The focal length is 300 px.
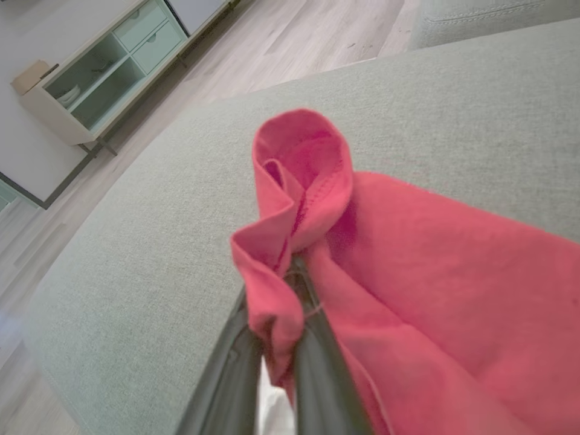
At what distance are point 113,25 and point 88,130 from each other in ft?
2.020

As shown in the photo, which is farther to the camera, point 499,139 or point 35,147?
point 35,147

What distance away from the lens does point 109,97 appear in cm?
188.4

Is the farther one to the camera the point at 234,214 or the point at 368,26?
the point at 368,26

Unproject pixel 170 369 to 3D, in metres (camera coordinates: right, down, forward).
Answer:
(-0.091, 0.115, 0.212)

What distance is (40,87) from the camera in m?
1.543

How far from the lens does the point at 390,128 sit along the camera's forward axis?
0.247 metres

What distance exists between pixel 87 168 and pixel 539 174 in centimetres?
234.0

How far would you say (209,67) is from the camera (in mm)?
2016

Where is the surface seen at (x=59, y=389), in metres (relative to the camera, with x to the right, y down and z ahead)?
(-0.235, 0.176, 0.272)

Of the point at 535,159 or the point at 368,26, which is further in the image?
the point at 368,26

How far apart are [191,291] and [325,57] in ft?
4.341

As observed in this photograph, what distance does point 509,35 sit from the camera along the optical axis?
28.6 cm

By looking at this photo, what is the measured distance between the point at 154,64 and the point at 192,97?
1.379 ft

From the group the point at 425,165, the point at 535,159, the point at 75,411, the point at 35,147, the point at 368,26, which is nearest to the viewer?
the point at 535,159

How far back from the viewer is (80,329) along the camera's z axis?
30.2cm

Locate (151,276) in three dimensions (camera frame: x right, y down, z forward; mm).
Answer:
(-136, 58, 281)

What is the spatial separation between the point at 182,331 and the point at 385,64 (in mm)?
333

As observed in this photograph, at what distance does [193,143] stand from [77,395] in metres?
0.332

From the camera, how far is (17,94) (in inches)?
64.90

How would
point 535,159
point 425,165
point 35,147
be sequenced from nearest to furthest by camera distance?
point 535,159 → point 425,165 → point 35,147

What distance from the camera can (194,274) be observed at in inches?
9.90

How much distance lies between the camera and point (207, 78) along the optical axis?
1.897 meters
